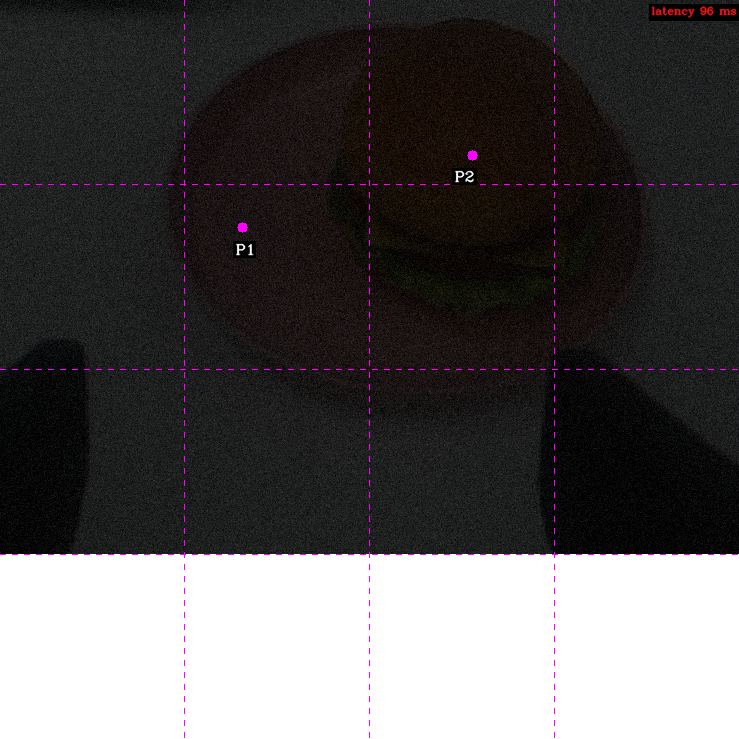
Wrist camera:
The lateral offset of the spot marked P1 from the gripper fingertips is 30 millimetres to the left.
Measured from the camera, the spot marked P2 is 345 millimetres away.
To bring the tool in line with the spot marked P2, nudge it right.
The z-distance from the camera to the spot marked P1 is 435 millimetres.
